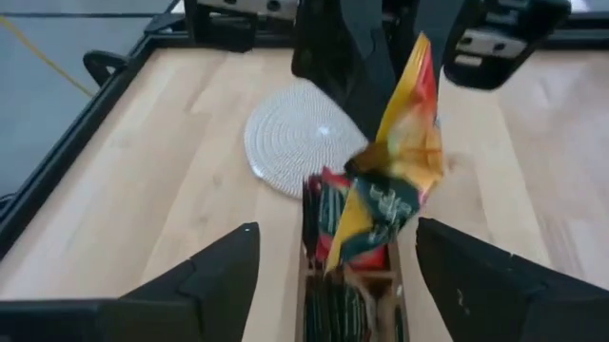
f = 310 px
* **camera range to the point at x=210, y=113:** 421mm.
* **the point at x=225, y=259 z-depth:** 74mm.
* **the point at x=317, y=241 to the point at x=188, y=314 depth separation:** 156mm.
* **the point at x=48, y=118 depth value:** 1751mm.
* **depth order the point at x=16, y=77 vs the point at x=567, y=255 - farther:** The point at x=16, y=77.
